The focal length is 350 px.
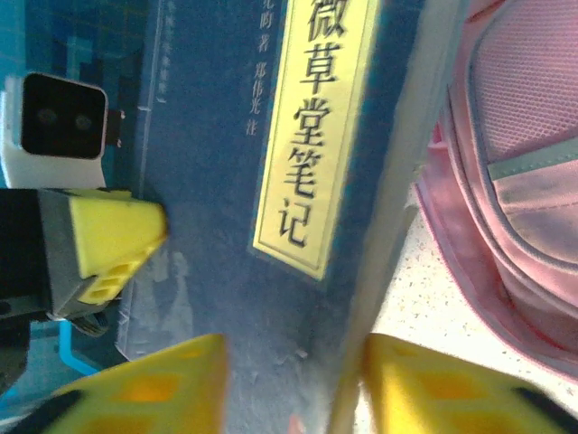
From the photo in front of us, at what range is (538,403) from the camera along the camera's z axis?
0.192 ft

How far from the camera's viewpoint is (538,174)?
0.16 m

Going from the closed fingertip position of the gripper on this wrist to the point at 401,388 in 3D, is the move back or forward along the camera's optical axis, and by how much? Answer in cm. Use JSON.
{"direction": "back", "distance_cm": 2.9}

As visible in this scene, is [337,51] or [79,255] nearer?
[337,51]

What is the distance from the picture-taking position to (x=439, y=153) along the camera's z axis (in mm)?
233

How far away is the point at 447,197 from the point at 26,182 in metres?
0.24

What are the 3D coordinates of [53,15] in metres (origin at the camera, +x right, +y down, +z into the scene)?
(-0.354, -0.306, 0.524)

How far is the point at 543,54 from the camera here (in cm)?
16.7

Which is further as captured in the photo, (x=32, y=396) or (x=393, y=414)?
(x=32, y=396)

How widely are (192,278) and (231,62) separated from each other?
77 millimetres

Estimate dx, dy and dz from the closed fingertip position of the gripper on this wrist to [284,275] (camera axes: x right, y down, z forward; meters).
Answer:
(-0.003, -0.019, 0.006)

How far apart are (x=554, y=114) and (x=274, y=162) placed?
0.14m

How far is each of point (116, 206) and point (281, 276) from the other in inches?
3.26

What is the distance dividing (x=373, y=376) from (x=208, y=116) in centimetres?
9.6

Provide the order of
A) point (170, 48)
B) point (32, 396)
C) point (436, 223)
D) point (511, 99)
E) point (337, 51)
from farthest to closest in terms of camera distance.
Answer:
point (32, 396) > point (436, 223) > point (511, 99) > point (170, 48) > point (337, 51)

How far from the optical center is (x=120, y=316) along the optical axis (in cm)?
16.8

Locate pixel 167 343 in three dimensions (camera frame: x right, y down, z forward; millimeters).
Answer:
(-50, 50, 144)

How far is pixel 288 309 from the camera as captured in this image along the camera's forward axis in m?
0.10

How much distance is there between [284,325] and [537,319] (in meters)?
0.16

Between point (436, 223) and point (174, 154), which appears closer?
point (174, 154)

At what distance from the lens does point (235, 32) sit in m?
0.11

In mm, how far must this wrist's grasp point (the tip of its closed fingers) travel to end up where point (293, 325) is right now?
7

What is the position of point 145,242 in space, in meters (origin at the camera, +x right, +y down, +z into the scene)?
(-0.058, 0.009, 0.143)

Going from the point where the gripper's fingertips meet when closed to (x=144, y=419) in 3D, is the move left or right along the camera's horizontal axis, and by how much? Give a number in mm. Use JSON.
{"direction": "left", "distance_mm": 25}

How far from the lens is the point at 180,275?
0.455ft

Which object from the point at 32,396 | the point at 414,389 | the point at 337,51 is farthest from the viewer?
the point at 32,396

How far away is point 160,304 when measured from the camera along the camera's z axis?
0.15 meters
